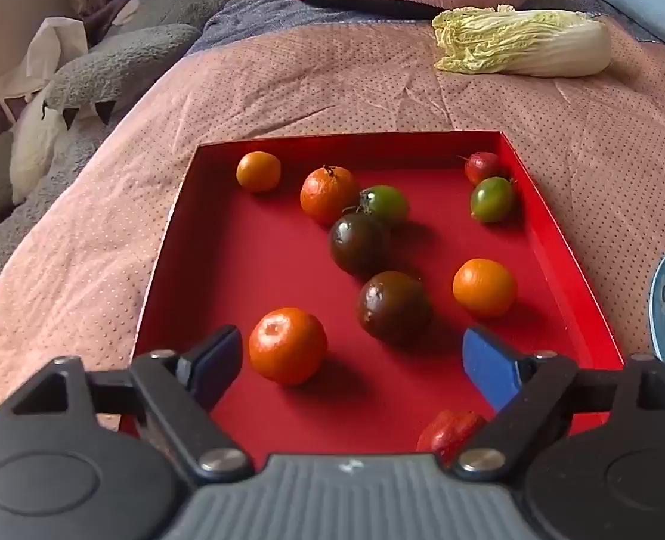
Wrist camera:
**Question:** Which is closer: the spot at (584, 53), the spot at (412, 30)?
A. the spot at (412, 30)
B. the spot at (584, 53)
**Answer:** B

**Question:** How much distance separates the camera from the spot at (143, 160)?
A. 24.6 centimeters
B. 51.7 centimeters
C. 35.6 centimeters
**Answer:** C

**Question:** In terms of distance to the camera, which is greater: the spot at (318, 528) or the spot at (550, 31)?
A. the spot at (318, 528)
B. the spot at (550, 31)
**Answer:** B

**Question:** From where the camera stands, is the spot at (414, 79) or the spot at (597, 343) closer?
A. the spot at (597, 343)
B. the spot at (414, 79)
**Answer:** A

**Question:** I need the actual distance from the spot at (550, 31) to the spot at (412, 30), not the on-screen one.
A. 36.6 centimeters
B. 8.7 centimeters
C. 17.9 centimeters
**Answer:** C

